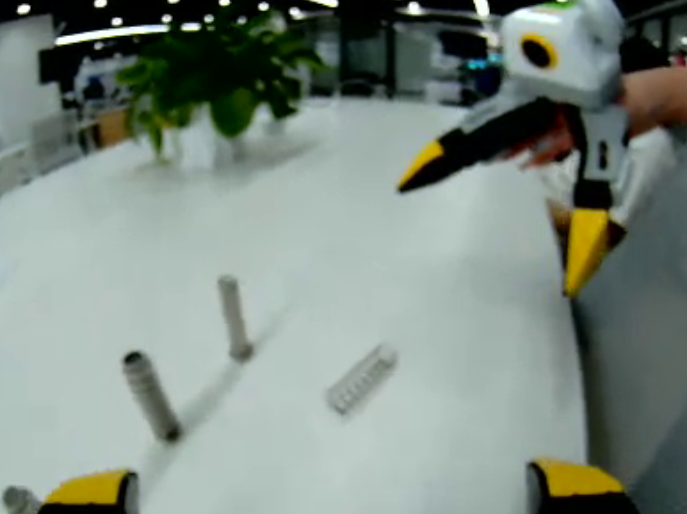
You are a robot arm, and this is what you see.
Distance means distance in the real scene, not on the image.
The Euclidean distance from pixel (323, 173) to pixel (372, 146) measures 21.8 cm.
Looking through the camera, pixel (575, 34) is about 16.5 cm away.
Pixel (372, 146) sits 74.8 cm from the camera.
Weighing pixel (308, 235) against pixel (323, 173) for camera distance, the nearer is pixel (308, 235).
